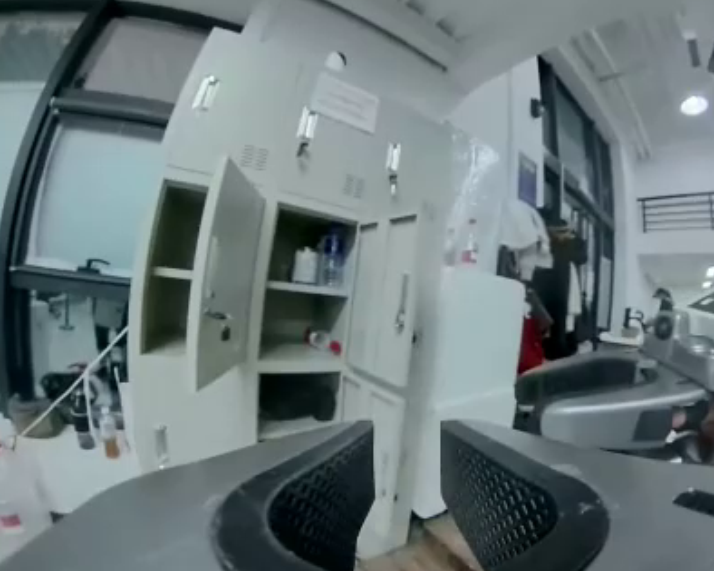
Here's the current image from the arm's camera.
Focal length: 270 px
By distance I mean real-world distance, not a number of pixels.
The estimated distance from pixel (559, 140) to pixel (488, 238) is 2.87 m.
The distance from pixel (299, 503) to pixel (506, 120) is 2.50 m.
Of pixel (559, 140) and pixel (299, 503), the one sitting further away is pixel (559, 140).
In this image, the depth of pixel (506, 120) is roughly 1.78 m.
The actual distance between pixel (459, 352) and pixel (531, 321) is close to 0.66 m.
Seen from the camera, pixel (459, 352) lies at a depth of 0.93 m.
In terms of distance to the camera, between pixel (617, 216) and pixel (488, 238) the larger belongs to pixel (617, 216).
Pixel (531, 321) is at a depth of 1.28 m.
